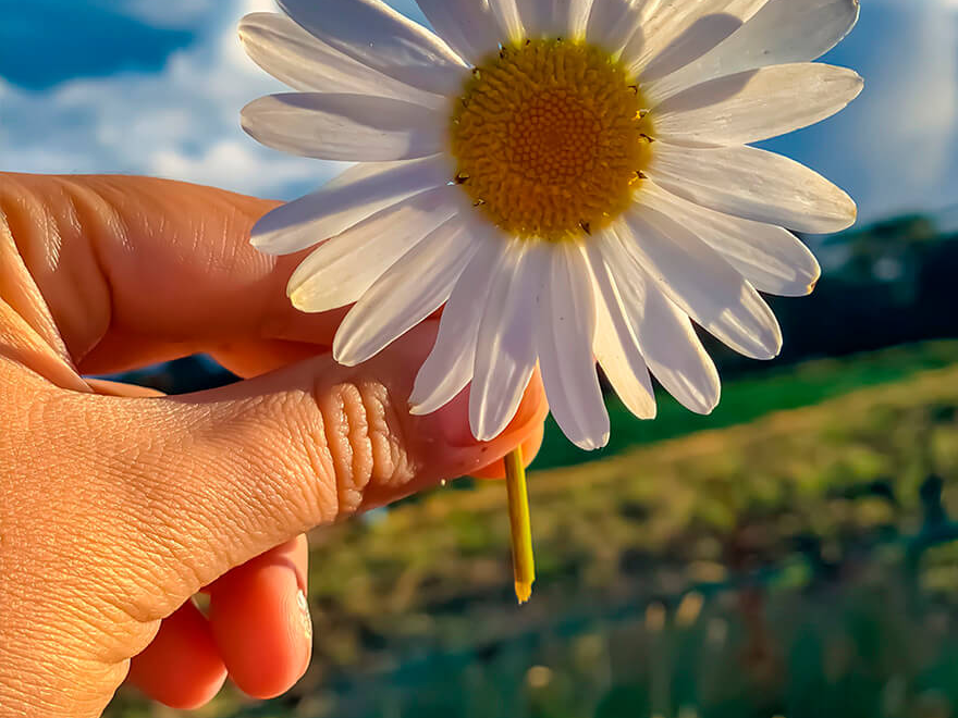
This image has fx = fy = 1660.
Teleop here, how wide is the flower disc florets so I can set the jaws?
Just about 2.1 cm.
Give the depth of the flower disc florets relative to the camera.
Its depth is about 17.9 cm.
How far does the camera sit from the daisy flower?
About 17.9 cm.
